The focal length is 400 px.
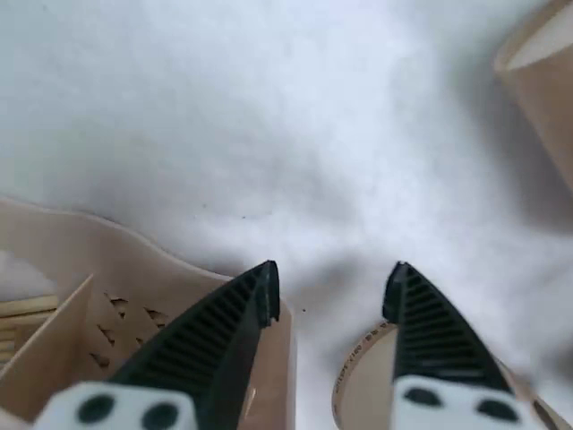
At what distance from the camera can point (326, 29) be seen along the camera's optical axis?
11.6cm

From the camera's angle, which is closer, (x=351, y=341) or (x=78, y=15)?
(x=78, y=15)

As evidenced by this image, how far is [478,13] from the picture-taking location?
11.3cm

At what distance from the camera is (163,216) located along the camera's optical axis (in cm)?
14.4

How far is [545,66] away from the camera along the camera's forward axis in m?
0.08

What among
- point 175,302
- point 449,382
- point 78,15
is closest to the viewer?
point 449,382

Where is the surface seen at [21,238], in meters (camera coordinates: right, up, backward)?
(-0.100, -0.009, -0.148)

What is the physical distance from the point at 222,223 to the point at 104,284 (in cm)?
5.4

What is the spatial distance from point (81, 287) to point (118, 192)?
42mm

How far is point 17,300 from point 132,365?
106mm

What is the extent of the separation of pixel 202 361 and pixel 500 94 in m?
0.11

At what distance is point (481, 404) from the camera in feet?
0.25

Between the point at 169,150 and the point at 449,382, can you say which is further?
the point at 169,150

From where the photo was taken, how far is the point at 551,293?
151mm

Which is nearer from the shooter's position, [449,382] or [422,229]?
[449,382]

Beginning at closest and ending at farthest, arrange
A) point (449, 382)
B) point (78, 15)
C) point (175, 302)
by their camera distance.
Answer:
point (449, 382) < point (78, 15) < point (175, 302)

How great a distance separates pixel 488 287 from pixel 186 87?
12.7cm

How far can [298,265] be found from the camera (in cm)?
15.0

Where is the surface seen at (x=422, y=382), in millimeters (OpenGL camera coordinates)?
(25, -33, -80)

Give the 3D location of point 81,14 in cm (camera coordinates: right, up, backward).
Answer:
(-6.2, 5.8, -11.7)

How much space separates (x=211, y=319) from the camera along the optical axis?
103 millimetres

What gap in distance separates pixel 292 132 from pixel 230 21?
36 millimetres

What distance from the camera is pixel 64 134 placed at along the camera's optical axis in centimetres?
13.2
